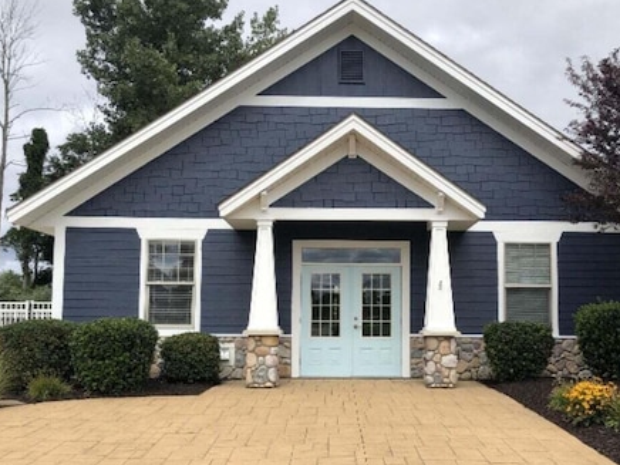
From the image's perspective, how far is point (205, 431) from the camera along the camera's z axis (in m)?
7.92

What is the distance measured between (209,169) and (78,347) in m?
4.25

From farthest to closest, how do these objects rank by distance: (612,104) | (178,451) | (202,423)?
1. (612,104)
2. (202,423)
3. (178,451)

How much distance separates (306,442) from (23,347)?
20.5 ft

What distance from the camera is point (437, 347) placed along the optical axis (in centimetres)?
1131

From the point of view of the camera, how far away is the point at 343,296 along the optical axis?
501 inches

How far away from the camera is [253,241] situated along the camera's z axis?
1293 cm

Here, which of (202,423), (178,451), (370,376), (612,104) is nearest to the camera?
(178,451)

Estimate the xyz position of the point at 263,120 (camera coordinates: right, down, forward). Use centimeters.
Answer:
(-91, -223, 1337)

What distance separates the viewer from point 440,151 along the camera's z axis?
13170mm

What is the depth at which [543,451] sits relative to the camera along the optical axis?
6.70 meters

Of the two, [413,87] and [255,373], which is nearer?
[255,373]

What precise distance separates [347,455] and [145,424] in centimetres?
311

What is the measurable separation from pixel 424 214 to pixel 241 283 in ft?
12.5

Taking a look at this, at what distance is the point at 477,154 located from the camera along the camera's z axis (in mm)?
13094

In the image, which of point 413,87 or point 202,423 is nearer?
point 202,423

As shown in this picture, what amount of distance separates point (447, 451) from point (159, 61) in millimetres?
22944

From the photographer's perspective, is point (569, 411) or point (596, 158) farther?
point (596, 158)

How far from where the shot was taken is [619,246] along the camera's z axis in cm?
1267

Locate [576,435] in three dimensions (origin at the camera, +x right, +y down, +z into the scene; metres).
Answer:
(3.11, 2.37, 7.39)

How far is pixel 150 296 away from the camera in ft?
42.5

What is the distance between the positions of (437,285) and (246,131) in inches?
193

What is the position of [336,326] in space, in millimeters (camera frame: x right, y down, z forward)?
(511, 1817, 12658)
